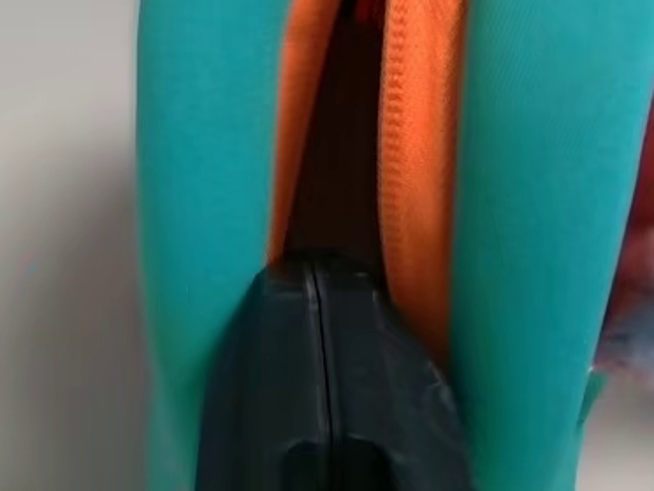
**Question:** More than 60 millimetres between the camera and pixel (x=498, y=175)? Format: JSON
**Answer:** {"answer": true}

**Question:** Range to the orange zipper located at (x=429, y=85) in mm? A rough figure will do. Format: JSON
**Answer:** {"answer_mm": 92}

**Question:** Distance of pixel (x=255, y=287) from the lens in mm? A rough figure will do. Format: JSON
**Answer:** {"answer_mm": 102}

